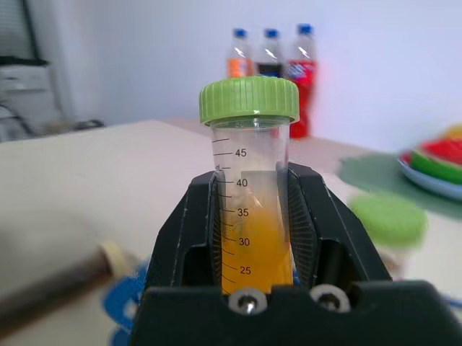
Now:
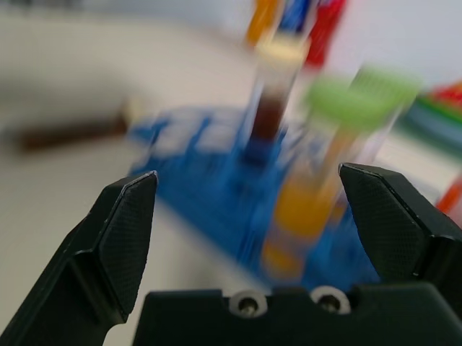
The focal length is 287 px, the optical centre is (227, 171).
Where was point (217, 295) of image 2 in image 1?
on the gripper
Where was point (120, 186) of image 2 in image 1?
on the gripper
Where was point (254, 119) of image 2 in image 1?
hidden
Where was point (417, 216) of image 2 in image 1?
on the gripper
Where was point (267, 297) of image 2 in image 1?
on the gripper
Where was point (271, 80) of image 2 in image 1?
hidden
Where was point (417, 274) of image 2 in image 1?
on the gripper
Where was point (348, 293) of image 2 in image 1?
on the gripper
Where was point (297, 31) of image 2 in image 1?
hidden
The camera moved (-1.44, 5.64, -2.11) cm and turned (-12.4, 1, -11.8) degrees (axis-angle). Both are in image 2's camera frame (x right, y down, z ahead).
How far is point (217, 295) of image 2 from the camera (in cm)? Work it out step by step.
In image 1: it moves with the camera, so can't triangulate
Depth by eye ≈ 5.3 cm
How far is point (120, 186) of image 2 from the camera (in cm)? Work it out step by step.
In image 1: it moves with the camera, so can't triangulate
Depth by eye ≈ 8.0 cm
